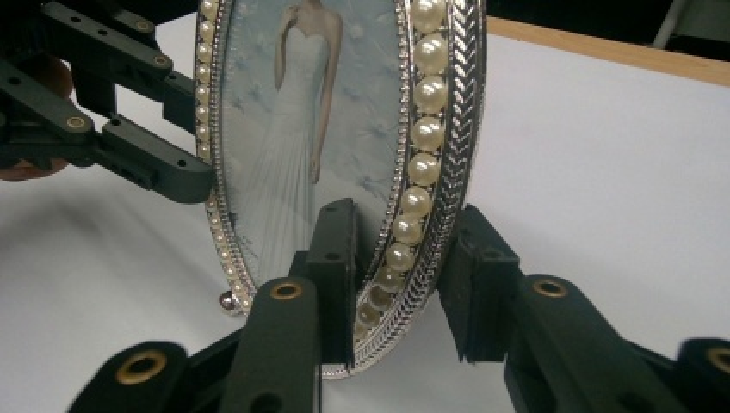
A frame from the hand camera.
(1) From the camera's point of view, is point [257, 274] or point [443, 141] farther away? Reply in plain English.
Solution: My answer is point [257, 274].
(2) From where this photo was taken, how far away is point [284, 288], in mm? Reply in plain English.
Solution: It's 69 mm away.
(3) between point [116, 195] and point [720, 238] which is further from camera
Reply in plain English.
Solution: point [116, 195]
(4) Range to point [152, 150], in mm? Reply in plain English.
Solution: That's 139 mm.
